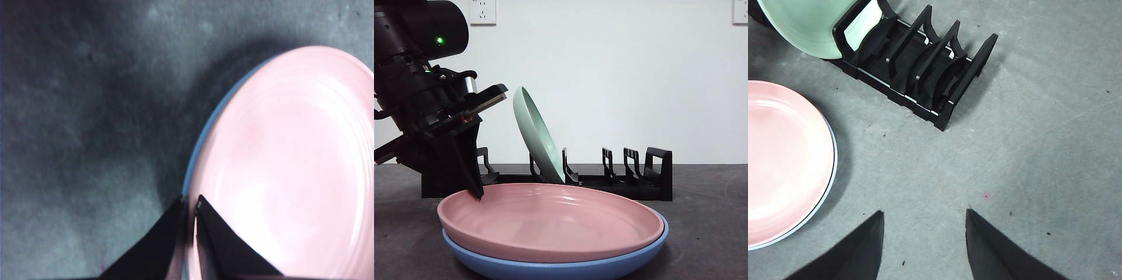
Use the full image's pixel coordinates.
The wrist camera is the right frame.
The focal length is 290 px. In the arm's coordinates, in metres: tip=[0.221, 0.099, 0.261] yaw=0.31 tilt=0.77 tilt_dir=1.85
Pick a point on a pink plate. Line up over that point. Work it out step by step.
Pink plate: at (768, 164)
Where the gripper would land: (916, 254)
Offset right in the image ~ -0.187 m
Offset up in the image ~ 0.103 m
Image right, in the arm's axes = (cos(yaw), sin(yaw)) = (cos(0.31), sin(0.31)) = (0.952, 0.305)
Image up, in the arm's axes = (-sin(yaw), cos(yaw)) = (-0.305, 0.952)
Move = offset right * image right + offset up * image up = -0.187 * (0.952, 0.305) + 0.103 * (-0.305, 0.952) = (-0.209, 0.041) m
Goal = tip + move = (0.221, 0.099) + (-0.209, 0.041) = (0.012, 0.140) m
Distance to move = sqrt((-0.209)**2 + 0.041**2) = 0.213 m
Lined up before moving (within 0.02 m)? 0.213 >= 0.02, so no
